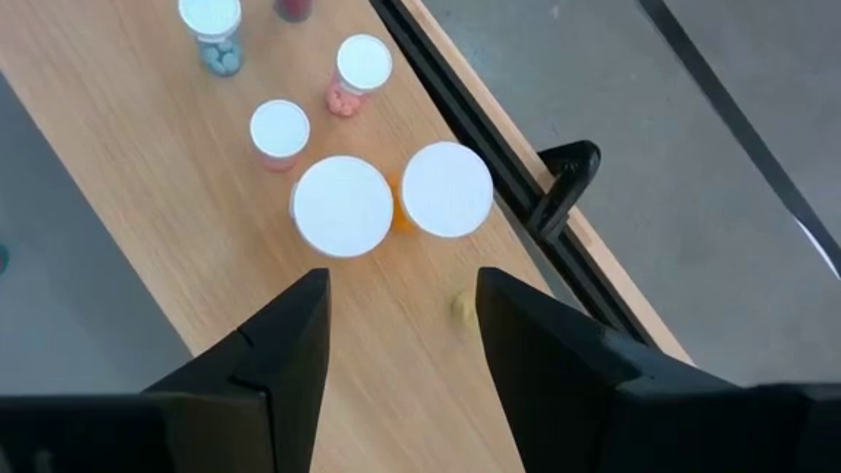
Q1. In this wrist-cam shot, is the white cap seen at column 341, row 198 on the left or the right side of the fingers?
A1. The answer is left.

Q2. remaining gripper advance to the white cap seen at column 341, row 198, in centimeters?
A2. Around 10.0 centimeters forward.

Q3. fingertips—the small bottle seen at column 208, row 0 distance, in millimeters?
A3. Roughly 170 millimeters.

